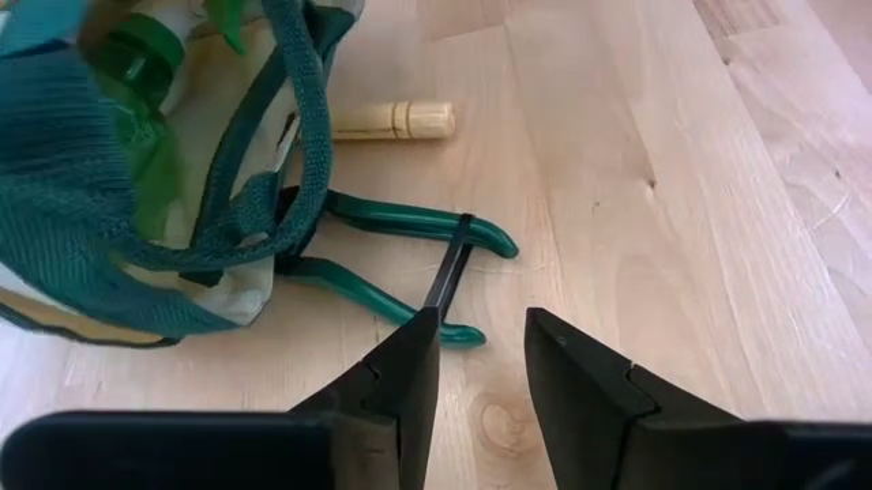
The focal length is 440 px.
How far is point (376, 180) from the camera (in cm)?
21.9
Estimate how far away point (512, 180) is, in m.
0.206
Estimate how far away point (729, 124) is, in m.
0.198
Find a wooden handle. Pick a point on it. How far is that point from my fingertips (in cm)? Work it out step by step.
Where the fingertips would meet: at (480, 326), depth ≈ 11.0 cm
Wooden handle: at (403, 120), depth ≈ 21.8 cm
Ahead = object depth − fingertip depth = 21.8 − 11.0 = 10.8 cm
Right of the fingertips ≈ -2.8 cm
Down from the fingertips ≈ -8.3 cm
Total distance = √(ahead² + right² + down²) = √(10.8² + (-2.8)² + (-8.3)²) = 13.9 cm
